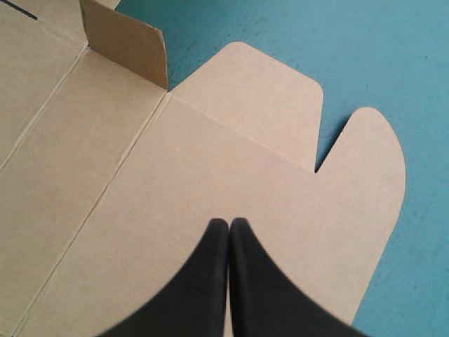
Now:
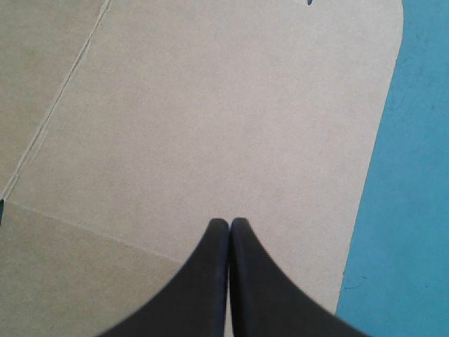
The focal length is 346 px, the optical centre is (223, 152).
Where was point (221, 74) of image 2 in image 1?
hidden
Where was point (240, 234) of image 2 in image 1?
on the gripper
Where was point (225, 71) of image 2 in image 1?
hidden
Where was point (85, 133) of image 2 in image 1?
[89, 282]
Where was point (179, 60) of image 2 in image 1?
[185, 216]
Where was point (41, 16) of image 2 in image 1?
[66, 160]
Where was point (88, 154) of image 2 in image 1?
[90, 303]
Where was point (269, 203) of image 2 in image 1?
out of view
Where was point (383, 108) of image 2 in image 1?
[367, 286]
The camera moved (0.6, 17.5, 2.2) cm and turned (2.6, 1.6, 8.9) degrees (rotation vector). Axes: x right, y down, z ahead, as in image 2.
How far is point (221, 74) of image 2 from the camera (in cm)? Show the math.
Match in image 1: hidden, so can't triangulate
Depth ~ 33.2 cm
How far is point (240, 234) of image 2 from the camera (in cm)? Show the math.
Match in image 1: it moves with the camera, so can't triangulate
Depth ~ 10.4 cm
